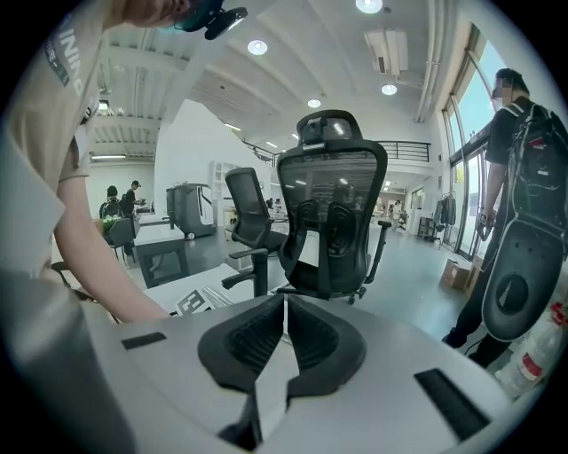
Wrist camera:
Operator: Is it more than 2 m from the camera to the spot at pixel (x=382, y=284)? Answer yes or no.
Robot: no
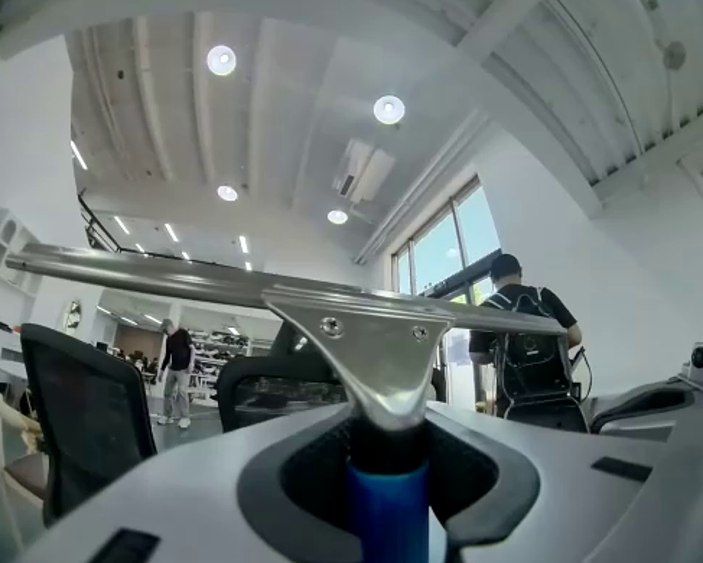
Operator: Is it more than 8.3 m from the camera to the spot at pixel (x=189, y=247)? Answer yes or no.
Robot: no
